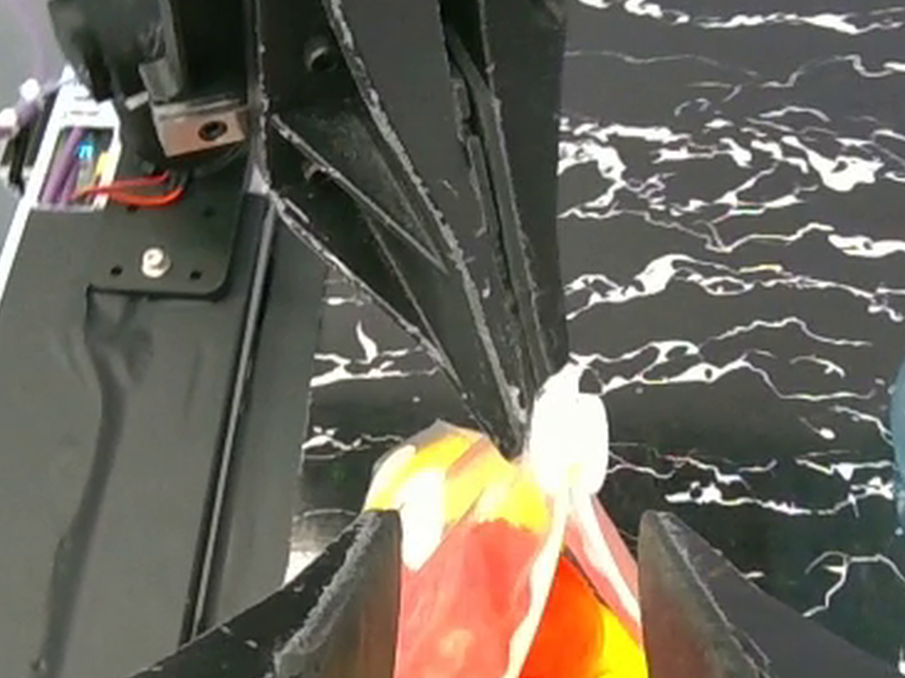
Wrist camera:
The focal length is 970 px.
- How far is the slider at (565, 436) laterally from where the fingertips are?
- 0.8 centimetres right.
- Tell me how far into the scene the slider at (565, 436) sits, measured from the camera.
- Roughly 16.2 centimetres.
